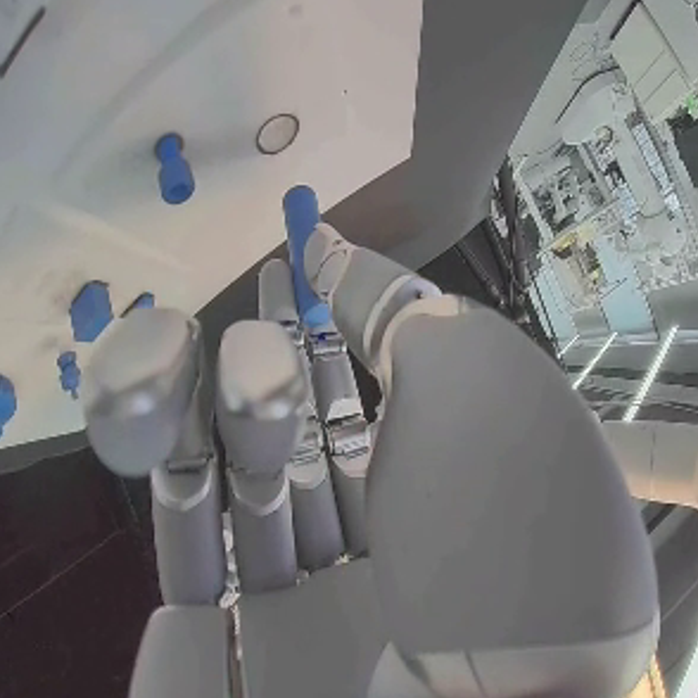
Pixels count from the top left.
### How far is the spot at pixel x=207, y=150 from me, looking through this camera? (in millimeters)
Estimated at 126 millimeters.

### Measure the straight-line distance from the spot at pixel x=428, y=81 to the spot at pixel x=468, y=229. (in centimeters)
Roughly 47.0 centimeters in a straight line.

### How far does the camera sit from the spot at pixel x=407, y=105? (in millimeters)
181 millimeters.

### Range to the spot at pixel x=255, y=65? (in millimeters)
Roughly 106 millimeters from the viewpoint.

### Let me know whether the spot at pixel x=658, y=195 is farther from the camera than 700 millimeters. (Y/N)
Y

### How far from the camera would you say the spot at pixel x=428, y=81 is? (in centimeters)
The camera is 16.9 centimeters from the spot at pixel x=428, y=81.

